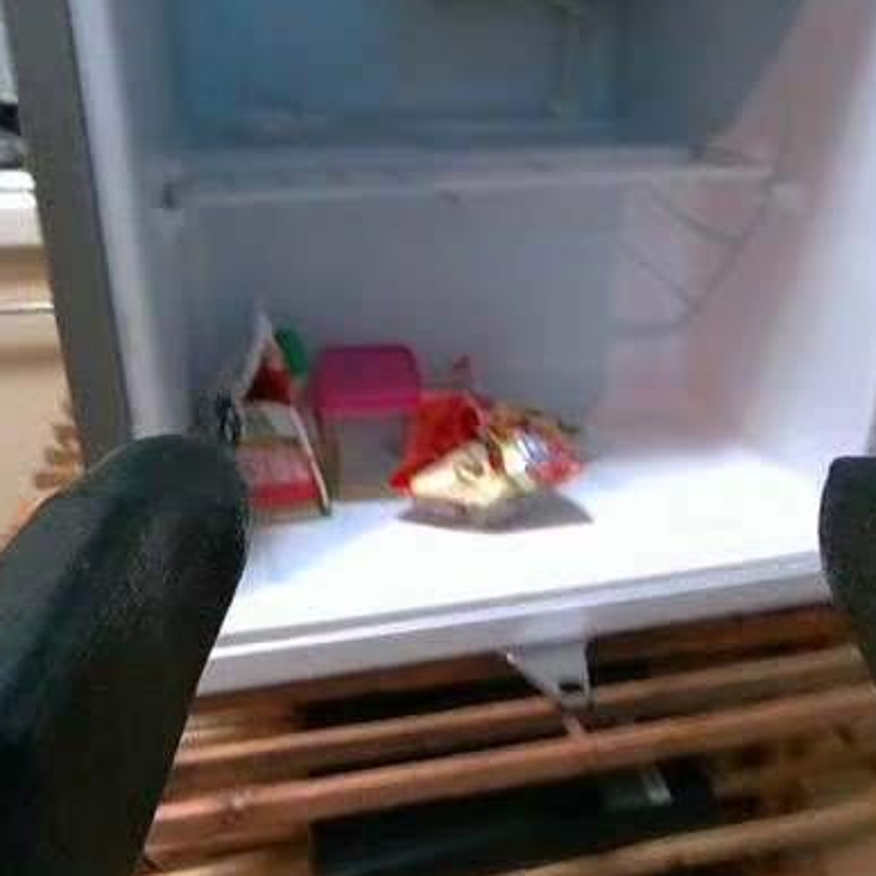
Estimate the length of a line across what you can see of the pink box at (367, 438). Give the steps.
Actual size ≈ 9.2 cm
Endpoints: (362, 347), (371, 494)
Size in the image = √((371 - 362)² + (494 - 347)²) = 147 px
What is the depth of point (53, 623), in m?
0.06
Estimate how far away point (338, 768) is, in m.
0.43
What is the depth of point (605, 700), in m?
0.46
